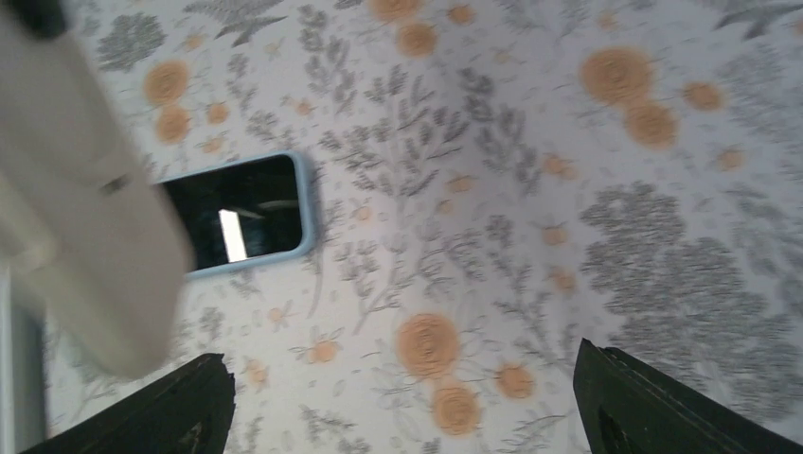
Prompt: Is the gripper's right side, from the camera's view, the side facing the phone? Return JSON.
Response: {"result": "no"}

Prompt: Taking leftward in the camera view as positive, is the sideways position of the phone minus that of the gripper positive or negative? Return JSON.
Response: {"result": "positive"}

